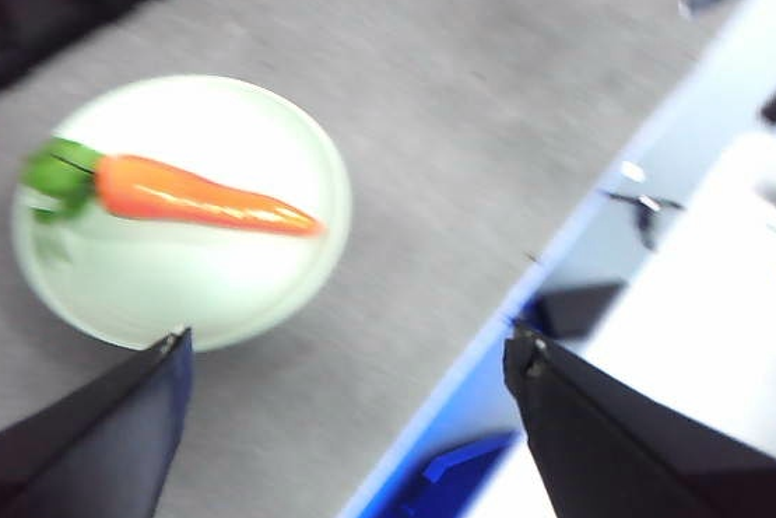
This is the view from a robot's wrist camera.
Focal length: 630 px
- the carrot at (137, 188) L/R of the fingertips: left
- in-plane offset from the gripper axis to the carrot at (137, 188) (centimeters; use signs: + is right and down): -13, 5
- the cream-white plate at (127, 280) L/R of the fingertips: left
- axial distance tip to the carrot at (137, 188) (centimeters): 27
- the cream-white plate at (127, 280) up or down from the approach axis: down
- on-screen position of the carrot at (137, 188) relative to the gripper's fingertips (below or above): above
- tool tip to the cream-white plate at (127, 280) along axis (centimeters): 25
